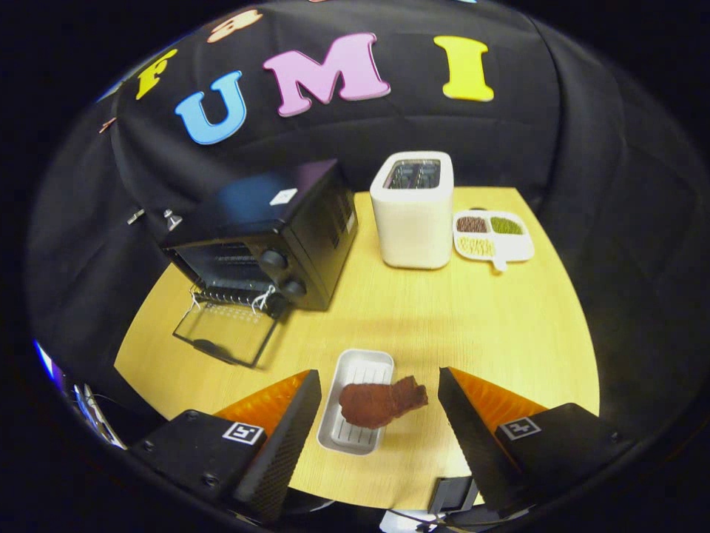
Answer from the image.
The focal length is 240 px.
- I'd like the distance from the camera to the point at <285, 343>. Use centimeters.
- Roughly 36.3 cm from the viewpoint.
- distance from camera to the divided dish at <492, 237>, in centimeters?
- 39.4 cm or so.
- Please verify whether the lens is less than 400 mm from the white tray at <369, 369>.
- yes
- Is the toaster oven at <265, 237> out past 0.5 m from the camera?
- no
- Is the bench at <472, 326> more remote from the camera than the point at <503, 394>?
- yes
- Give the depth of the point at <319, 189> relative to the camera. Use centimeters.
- About 34.5 cm from the camera.
